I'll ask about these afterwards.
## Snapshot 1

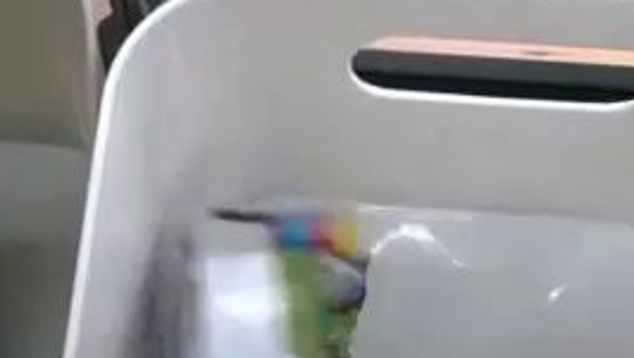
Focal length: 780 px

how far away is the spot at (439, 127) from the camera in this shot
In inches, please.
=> 6.6in.
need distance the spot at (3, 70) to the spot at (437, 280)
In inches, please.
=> 4.5in.
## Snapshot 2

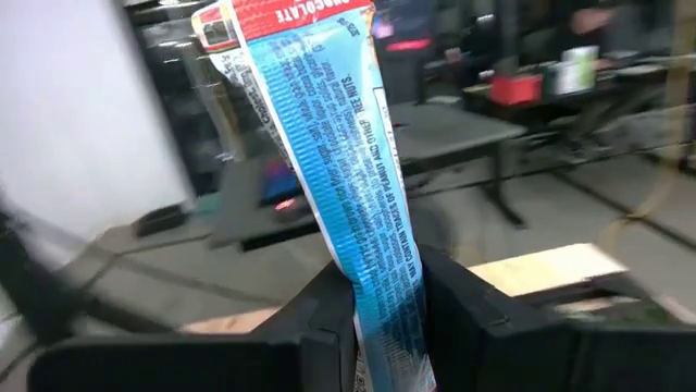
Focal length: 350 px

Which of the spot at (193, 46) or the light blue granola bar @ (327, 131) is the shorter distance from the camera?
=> The light blue granola bar @ (327, 131).
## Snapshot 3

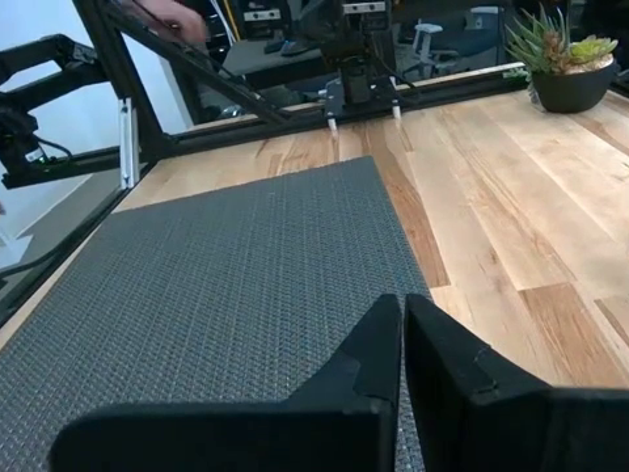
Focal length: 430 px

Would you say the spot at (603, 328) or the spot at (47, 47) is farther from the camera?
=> The spot at (47, 47).
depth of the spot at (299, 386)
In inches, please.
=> 10.7in.
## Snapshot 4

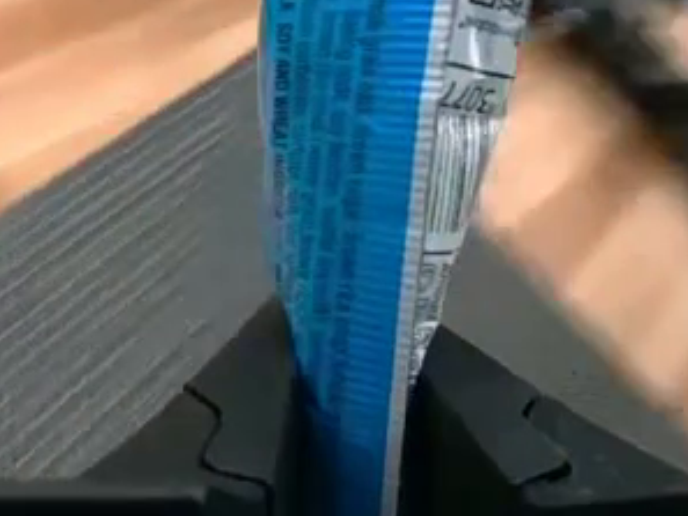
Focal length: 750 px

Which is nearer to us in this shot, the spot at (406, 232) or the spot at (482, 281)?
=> The spot at (406, 232).
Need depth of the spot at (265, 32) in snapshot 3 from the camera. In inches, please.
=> 22.1in.
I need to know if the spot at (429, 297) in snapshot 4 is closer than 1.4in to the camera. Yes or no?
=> No.
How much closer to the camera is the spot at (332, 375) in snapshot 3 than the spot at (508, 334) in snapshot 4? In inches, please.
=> 14.1in.
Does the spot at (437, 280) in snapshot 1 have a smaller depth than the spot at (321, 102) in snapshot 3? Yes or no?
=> Yes.
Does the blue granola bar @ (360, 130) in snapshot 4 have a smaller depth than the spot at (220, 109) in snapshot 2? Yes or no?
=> Yes.
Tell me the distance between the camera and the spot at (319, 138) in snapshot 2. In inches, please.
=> 2.8in.
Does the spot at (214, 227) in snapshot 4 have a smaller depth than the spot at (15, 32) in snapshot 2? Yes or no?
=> Yes.
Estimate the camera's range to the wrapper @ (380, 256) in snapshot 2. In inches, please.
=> 3.1in.
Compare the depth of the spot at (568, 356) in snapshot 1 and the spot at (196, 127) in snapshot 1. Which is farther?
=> The spot at (568, 356) in snapshot 1.
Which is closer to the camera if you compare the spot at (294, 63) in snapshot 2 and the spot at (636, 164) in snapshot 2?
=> The spot at (294, 63) in snapshot 2.
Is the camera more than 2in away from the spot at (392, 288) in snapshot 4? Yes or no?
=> Yes.
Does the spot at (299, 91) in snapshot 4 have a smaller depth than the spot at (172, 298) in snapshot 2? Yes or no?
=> Yes.
